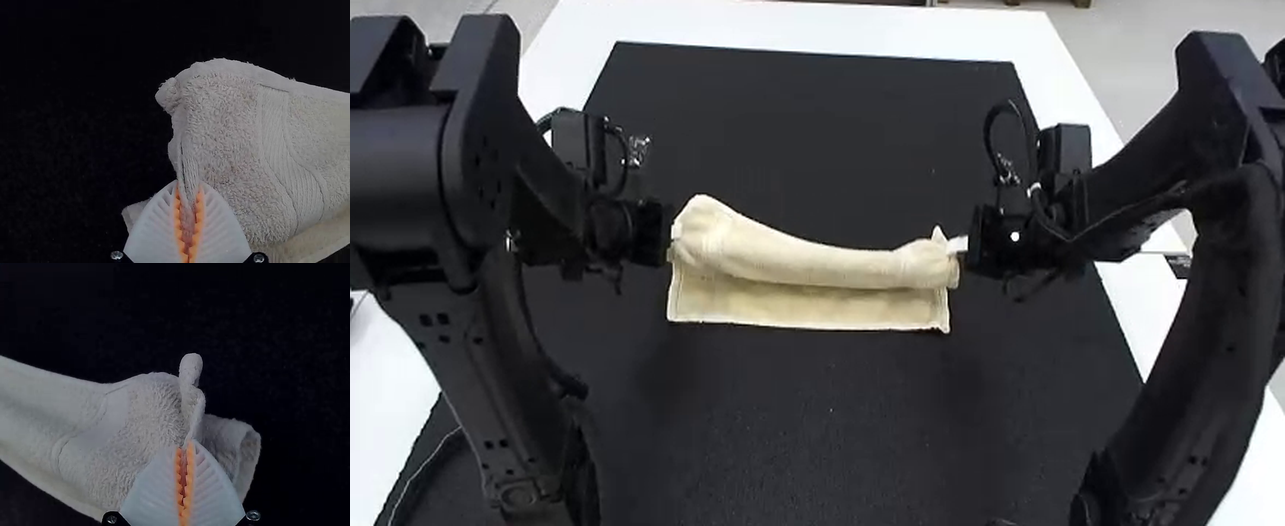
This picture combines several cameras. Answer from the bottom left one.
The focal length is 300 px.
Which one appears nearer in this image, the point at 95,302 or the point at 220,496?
the point at 220,496

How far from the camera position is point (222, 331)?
20.2 cm

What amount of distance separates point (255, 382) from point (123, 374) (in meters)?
0.102

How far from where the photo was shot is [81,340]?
267 millimetres

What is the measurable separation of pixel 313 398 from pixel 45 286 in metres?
0.360

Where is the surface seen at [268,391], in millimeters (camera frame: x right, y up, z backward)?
(53, 6, -175)

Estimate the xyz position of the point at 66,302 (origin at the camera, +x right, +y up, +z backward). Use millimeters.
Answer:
(-128, 111, -305)

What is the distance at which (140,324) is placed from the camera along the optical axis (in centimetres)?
23.9

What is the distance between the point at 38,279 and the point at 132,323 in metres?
0.245

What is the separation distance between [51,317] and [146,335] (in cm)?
15.3

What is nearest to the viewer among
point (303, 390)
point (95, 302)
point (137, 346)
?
point (303, 390)

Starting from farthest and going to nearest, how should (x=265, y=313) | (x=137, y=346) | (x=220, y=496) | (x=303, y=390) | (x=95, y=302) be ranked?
(x=95, y=302) → (x=137, y=346) → (x=265, y=313) → (x=303, y=390) → (x=220, y=496)

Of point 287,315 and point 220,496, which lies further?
point 287,315

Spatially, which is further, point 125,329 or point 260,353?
point 125,329

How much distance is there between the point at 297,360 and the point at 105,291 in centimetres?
19.7

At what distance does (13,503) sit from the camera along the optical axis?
0.232m

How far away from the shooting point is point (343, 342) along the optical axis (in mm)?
160

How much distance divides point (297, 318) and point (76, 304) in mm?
225

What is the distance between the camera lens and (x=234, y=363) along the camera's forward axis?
19.0 centimetres

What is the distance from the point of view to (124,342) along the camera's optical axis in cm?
24.0

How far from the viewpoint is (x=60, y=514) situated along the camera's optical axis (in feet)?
0.663

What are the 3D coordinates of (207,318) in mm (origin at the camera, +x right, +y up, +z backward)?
(20, 59, -211)

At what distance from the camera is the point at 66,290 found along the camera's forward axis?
1.030 feet
